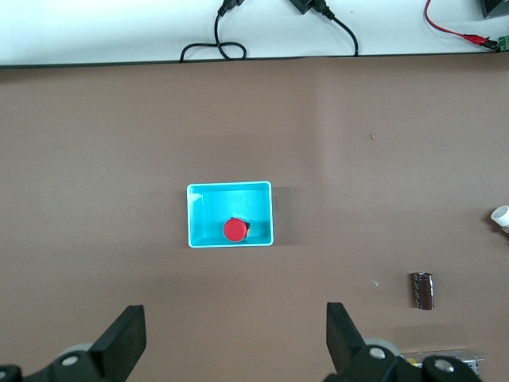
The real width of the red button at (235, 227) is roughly 3.8 cm.
